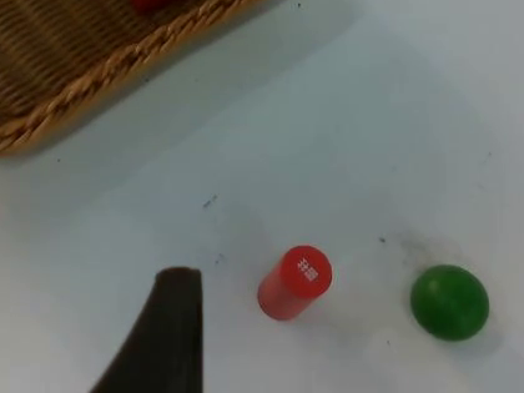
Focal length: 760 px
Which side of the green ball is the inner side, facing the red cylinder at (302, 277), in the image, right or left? left
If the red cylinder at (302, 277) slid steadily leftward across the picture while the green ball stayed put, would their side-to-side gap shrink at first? no
